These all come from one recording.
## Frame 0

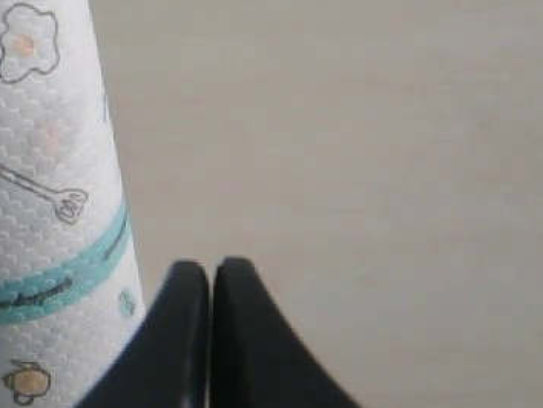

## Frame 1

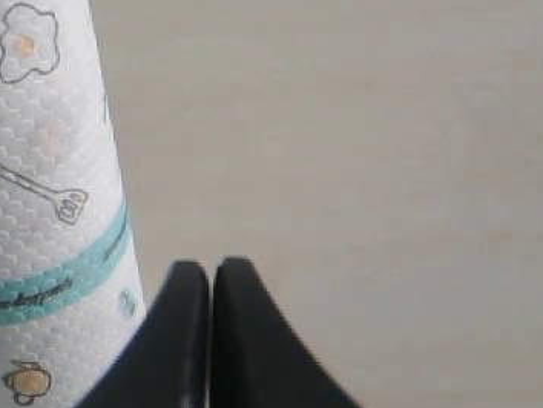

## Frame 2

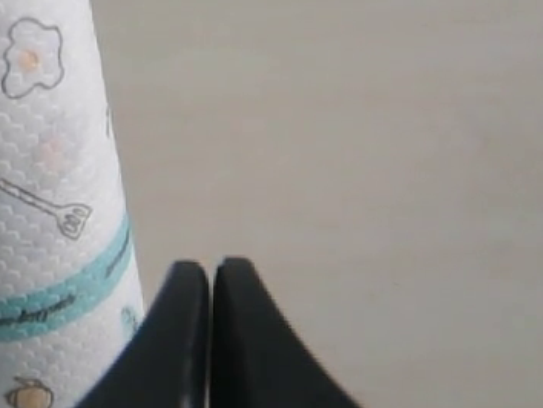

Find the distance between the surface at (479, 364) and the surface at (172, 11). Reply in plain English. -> I get 36.0cm.
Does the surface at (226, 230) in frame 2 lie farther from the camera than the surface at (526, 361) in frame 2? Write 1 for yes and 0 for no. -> 1
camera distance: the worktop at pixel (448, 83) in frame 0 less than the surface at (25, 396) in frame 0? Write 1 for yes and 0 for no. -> 0
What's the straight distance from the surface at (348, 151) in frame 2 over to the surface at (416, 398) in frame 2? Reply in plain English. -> About 15.4cm, straight-line.
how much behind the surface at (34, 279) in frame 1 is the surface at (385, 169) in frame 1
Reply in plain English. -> About 13.8cm.
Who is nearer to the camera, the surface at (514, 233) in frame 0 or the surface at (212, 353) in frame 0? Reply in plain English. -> It's the surface at (212, 353) in frame 0.
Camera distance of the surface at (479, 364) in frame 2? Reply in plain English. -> Approximately 31.7cm.
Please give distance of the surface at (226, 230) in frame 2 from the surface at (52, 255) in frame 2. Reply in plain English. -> approx 13.8cm
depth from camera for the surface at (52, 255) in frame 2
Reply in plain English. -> Depth: 25.4cm.
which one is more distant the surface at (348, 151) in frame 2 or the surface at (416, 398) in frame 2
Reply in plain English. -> That's the surface at (348, 151) in frame 2.
